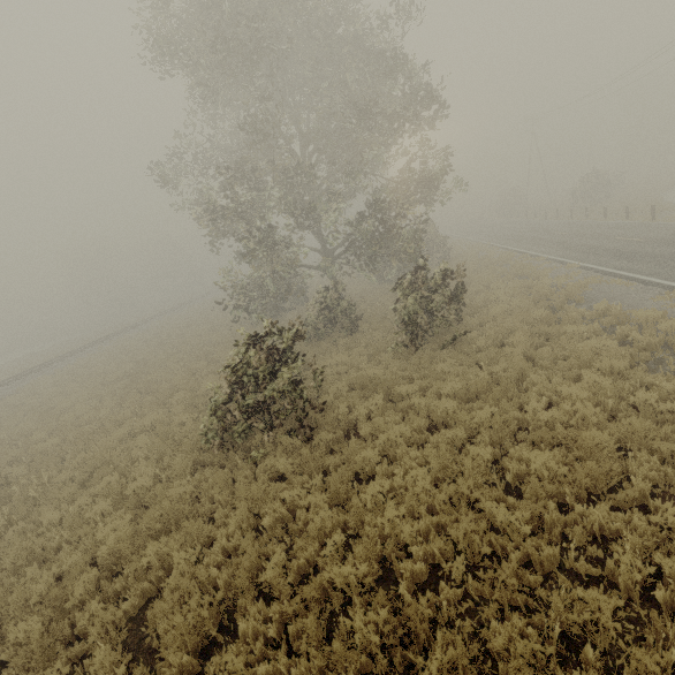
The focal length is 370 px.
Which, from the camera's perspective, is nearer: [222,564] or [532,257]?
[222,564]

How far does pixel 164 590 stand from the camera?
5998 mm

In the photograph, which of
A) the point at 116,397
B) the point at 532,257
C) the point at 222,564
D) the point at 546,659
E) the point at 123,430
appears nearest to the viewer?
the point at 546,659

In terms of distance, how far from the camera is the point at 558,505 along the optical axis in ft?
19.8

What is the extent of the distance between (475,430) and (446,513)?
8.52 ft

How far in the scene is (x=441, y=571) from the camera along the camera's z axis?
5.50 m

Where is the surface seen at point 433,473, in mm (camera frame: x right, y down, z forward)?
(1859, 2621, 7139)

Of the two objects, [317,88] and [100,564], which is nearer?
[100,564]

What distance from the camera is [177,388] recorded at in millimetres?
15795

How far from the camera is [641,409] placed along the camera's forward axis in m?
7.15

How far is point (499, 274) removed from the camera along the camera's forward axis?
1977 centimetres

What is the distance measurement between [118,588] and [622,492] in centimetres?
844

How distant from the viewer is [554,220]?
34294 mm

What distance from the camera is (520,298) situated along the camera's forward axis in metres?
14.3

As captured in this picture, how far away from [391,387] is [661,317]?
26.5 feet

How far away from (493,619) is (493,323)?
10.4 meters

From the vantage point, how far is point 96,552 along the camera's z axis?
24.8 ft

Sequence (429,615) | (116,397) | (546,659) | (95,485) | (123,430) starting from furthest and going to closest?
(116,397), (123,430), (95,485), (429,615), (546,659)

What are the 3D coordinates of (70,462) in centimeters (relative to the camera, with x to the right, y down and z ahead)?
(-798, 374, 1126)

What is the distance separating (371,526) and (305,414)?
10.8 feet

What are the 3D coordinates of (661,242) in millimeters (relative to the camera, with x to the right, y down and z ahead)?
(15344, -4499, 17104)

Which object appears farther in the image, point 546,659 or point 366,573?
point 366,573

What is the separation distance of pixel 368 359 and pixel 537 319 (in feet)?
21.0
